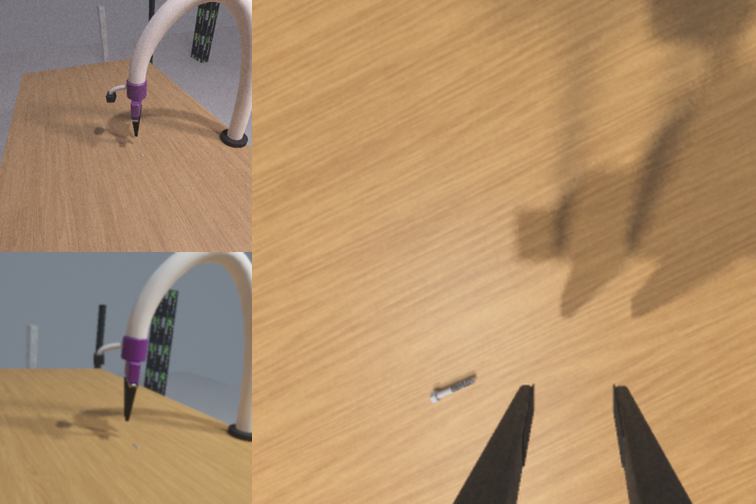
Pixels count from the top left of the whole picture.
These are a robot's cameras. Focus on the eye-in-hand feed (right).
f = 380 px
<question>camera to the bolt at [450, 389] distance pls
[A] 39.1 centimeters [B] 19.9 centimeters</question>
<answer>[B]</answer>
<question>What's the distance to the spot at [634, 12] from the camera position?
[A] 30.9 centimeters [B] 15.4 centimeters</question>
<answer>[B]</answer>
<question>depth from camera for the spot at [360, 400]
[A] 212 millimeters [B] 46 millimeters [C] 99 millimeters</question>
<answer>[A]</answer>
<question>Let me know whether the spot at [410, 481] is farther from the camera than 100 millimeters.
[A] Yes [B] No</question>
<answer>[A]</answer>
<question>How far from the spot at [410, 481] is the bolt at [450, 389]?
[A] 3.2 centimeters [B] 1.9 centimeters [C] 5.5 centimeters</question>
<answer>[C]</answer>
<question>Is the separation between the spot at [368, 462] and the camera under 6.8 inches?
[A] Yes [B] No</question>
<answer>[B]</answer>
